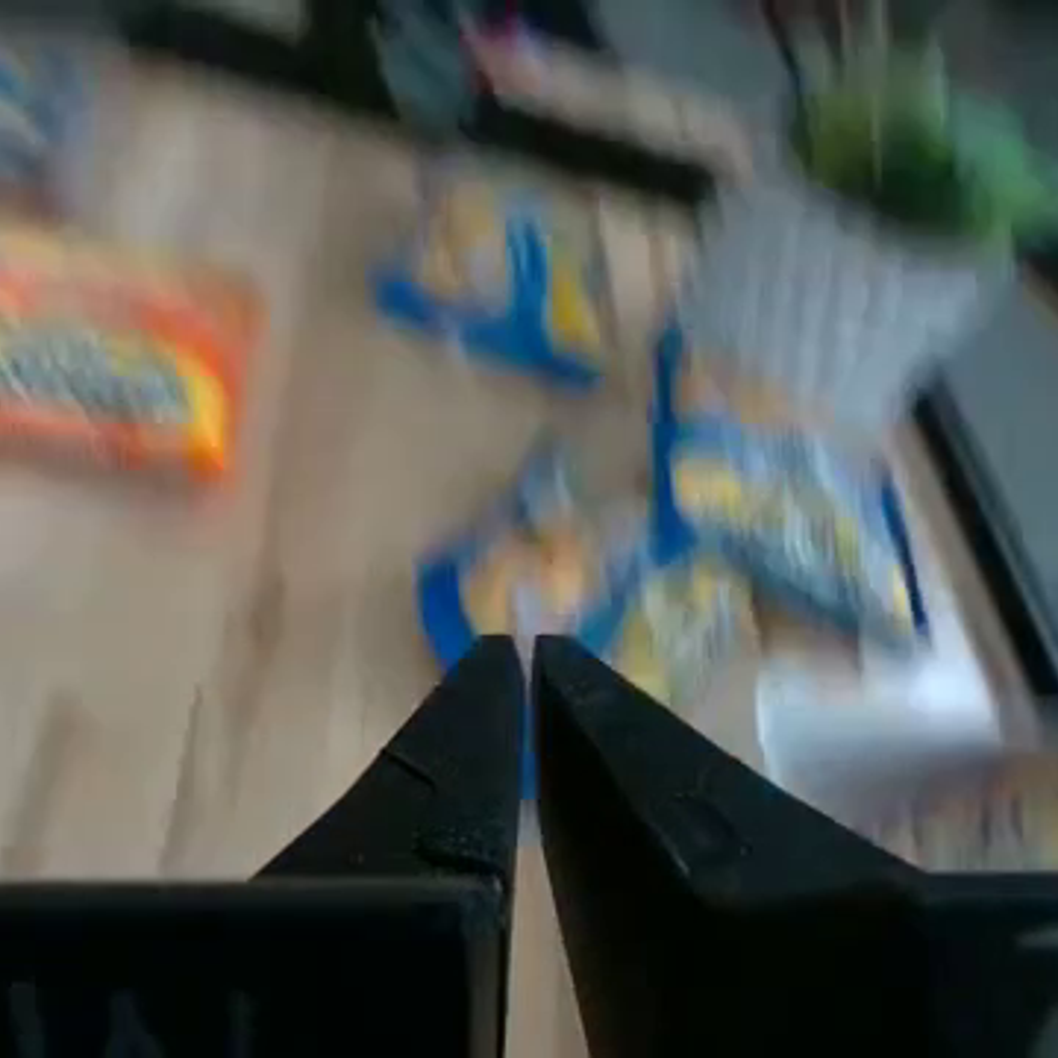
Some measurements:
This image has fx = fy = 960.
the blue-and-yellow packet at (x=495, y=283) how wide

10.1cm

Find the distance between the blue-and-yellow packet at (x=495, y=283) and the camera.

45.4cm

